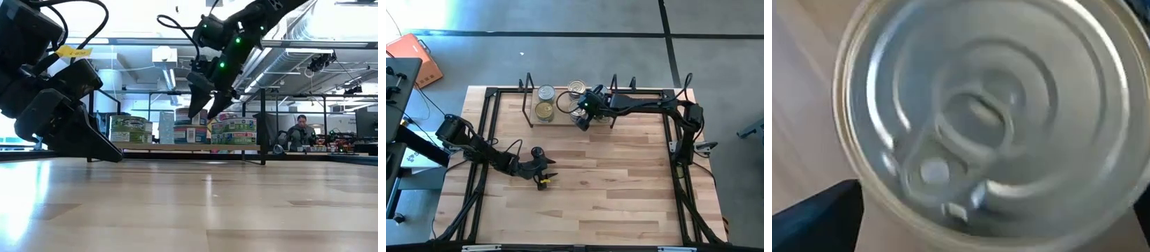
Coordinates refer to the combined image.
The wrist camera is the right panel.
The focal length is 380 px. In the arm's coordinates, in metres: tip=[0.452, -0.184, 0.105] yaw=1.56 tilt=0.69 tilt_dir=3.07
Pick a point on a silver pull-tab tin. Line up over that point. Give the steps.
Silver pull-tab tin: pixel (998, 95)
Where the gripper would land: (1003, 193)
Offset right in the image ≈ -0.002 m
Offset up in the image ≈ 0.025 m
Image right, in the arm's axes = (cos(yaw), sin(yaw)) = (cos(1.56), sin(1.56)) = (0.011, 1.000)
Image up, in the arm's axes = (-sin(yaw), cos(yaw)) = (-1.000, 0.011)
Move = offset right × image right + offset up × image up = -0.002 × (0.011, 1.000) + 0.025 × (-1.000, 0.011) = (-0.025, -0.002) m
Goal = tip + move = (0.452, -0.184) + (-0.025, -0.002) = (0.427, -0.186) m
Length of the move = √((-0.025)² + (-0.002)²) = 0.025 m
Lined up already (within 0.02 m)? 0.025 ≥ 0.02, so no
